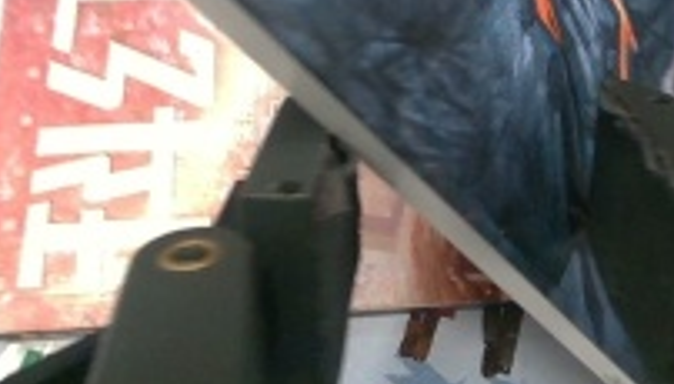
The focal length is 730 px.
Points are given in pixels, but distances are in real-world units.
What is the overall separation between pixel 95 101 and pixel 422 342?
0.098m

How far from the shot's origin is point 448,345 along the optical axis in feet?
0.562

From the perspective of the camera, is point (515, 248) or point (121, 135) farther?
point (121, 135)

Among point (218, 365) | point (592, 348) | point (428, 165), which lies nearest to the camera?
point (218, 365)

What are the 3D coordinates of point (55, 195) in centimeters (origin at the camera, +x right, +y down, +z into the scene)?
(-6.4, 0.0, 17.5)

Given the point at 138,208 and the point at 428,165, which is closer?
the point at 428,165

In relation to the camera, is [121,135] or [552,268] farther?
[121,135]

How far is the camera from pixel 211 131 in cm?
18.3

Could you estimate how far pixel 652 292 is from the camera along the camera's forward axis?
3.24 inches

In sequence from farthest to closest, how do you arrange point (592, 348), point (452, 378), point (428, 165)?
point (452, 378) > point (592, 348) > point (428, 165)

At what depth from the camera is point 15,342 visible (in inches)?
6.69

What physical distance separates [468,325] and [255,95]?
7.8 centimetres

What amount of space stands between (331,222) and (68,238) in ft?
0.351

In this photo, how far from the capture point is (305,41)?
88 millimetres

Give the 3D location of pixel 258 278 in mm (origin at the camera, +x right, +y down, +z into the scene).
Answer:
(-8, 9, 75)

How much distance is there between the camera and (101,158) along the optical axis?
0.179 meters

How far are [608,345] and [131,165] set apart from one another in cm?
11.5

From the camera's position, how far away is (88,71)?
18.8 cm

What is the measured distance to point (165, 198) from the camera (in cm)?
17.6

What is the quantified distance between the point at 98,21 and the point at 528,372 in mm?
140

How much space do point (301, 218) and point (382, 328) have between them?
3.96 inches

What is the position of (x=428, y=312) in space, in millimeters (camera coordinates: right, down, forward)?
(22, 29, 174)

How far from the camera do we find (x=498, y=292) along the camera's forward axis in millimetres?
172
